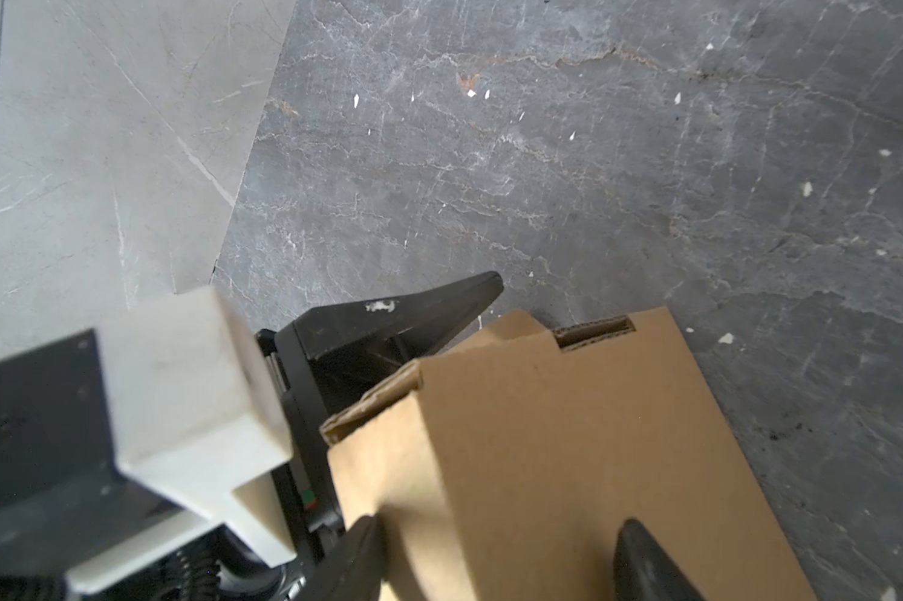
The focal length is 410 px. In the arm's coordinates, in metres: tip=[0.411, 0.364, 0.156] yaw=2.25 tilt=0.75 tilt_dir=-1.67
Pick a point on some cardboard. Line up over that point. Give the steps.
Cardboard: pixel (539, 435)
Spot straight below the gripper: (496, 536)
Error right in the picture ≈ 0.006 m
Error up in the picture ≈ 0.021 m
Picture right, in the arm's axes = (cos(yaw), sin(yaw)) = (cos(2.25), sin(2.25)) = (-0.628, 0.778)
Picture up, in the arm's axes = (-sin(yaw), cos(yaw)) = (-0.778, -0.628)
Move = error right × picture right + error up × picture up = 0.006 × (-0.628, 0.778) + 0.021 × (-0.778, -0.628) = (-0.020, -0.009) m
Target = tip + move = (0.411, 0.364) + (-0.020, -0.009) = (0.391, 0.355) m
Distance to move = √((-0.020)² + (-0.009)²) = 0.022 m
Lined up before moving (within 0.02 m)? 0.022 ≥ 0.02, so no
